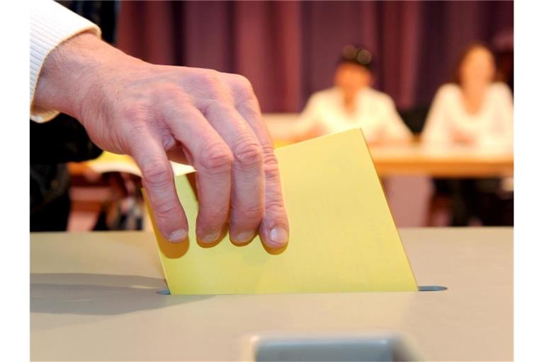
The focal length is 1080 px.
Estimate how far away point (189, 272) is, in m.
0.67
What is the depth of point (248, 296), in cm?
65.5
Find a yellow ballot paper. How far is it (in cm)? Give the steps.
Position in the image: (317, 232)
Opposite edges: (164, 271), (387, 207)
Apparent size = sqrt((387 - 164)^2 + (271 - 207)^2) = 232 px
Physical size ≈ 14.4 cm
Distance from the camera = focal length * physical size / apparent size = 1080 * 14.4 / 232 = 67.0 cm
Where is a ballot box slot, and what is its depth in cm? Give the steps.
Position in the image: (420, 288)
Opposite edges: (156, 292), (445, 288)
Apparent size = sqrt((445 - 156)^2 + (292 - 288)^2) = 289 px
Physical size ≈ 18.1 cm
Distance from the camera = focal length * physical size / apparent size = 1080 * 18.1 / 289 = 67.6 cm
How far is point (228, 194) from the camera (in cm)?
64.8
